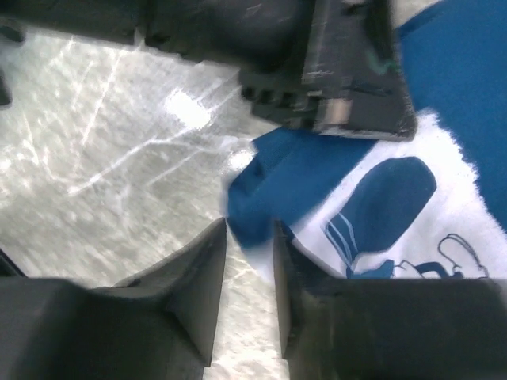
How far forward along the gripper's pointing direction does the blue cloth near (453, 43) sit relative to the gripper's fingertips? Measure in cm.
8.9 cm
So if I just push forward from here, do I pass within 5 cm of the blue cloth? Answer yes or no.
no
